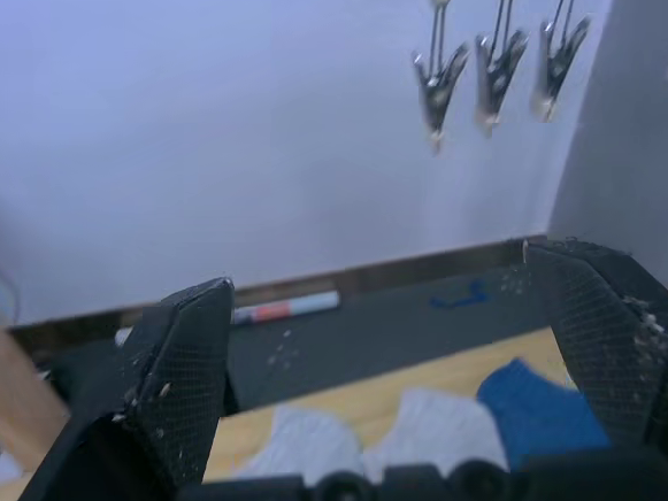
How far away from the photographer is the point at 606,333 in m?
0.073

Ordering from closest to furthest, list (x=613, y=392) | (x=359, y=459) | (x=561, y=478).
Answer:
(x=561, y=478) < (x=613, y=392) < (x=359, y=459)

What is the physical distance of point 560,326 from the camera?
0.301 ft

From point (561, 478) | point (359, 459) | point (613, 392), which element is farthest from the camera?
point (359, 459)

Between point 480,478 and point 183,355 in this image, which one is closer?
point 480,478

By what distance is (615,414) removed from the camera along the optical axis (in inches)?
2.86

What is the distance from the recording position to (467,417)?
0.314 meters

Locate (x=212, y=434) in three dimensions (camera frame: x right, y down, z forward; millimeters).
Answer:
(-23, 35, 87)

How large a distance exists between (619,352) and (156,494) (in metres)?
0.075

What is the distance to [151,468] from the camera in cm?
6.8

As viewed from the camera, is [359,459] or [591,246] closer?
[591,246]

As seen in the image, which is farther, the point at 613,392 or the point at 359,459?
the point at 359,459

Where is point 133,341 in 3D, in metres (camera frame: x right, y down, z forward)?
(-0.033, 0.015, 0.075)

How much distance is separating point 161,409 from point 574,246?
82 millimetres

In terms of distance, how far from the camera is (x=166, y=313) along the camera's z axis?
0.270 feet

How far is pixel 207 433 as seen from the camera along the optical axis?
0.084m

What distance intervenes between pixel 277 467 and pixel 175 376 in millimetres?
266

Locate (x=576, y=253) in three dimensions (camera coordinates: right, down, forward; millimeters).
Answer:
(47, 1, 86)

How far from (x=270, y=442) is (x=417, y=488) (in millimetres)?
295

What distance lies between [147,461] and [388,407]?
0.296 m

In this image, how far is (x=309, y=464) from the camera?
1.007ft

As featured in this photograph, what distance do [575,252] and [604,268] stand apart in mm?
10

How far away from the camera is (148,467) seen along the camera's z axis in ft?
0.220
